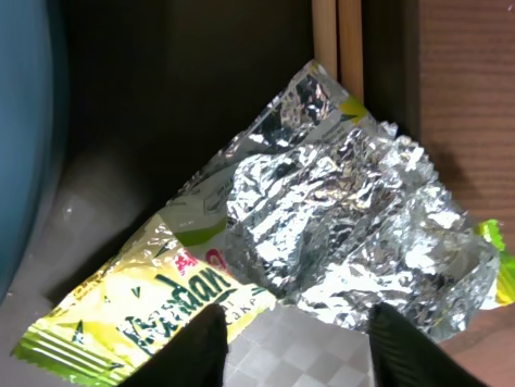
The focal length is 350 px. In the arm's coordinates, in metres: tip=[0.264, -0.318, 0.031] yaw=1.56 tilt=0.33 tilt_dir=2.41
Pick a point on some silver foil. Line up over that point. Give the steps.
Silver foil: pixel (352, 238)
Going straight down, the gripper lands at: (283, 292)
Error right in the picture ≈ 0.022 m
Error up in the picture ≈ 0.017 m
Picture right, in the arm's axes = (cos(yaw), sin(yaw)) = (cos(1.56), sin(1.56)) = (0.011, 1.000)
Picture up, in the arm's axes = (-sin(yaw), cos(yaw)) = (-1.000, 0.011)
Move = error right × picture right + error up × picture up = 0.022 × (0.011, 1.000) + 0.017 × (-1.000, 0.011) = (-0.017, 0.022) m
Goal = tip + move = (0.264, -0.318) + (-0.017, 0.022) = (0.247, -0.296) m
Distance to move = √((-0.017)² + 0.022²) = 0.028 m
Lined up before moving (within 0.02 m)? 0.028 ≥ 0.02, so no
